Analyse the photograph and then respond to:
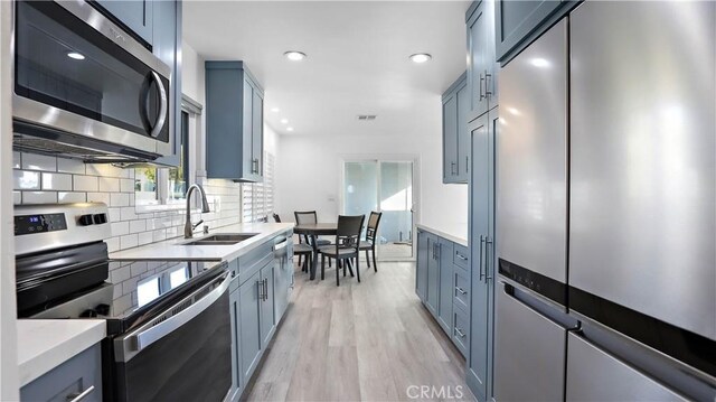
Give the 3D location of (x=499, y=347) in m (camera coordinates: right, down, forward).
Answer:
(0.54, 0.56, 1.27)

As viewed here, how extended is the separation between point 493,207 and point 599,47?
0.96 m

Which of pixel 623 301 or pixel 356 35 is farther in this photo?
pixel 356 35

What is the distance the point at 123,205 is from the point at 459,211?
549 centimetres

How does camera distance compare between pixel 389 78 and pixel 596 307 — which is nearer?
pixel 596 307

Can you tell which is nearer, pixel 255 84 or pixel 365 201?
pixel 255 84

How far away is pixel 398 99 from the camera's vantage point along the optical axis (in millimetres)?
3861

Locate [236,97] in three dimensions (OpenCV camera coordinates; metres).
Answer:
(-1.03, -0.87, 2.84)

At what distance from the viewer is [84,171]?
4.83 feet

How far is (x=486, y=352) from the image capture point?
70.9 inches

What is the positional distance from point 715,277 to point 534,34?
83 cm

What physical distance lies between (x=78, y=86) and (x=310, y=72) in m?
2.23

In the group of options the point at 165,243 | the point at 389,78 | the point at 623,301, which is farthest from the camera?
the point at 389,78

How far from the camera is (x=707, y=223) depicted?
55 cm

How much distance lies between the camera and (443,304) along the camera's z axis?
2.83m

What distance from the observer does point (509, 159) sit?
3.87 ft

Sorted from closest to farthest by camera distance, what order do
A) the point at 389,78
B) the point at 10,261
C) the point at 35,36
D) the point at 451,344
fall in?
the point at 10,261 < the point at 35,36 < the point at 451,344 < the point at 389,78

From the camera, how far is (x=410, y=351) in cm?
260

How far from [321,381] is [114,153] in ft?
5.77

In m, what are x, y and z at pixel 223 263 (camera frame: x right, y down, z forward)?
(-0.60, 0.28, 1.50)

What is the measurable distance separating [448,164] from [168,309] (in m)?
2.98

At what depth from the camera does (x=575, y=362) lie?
2.77ft

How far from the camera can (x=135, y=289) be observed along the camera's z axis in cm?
106
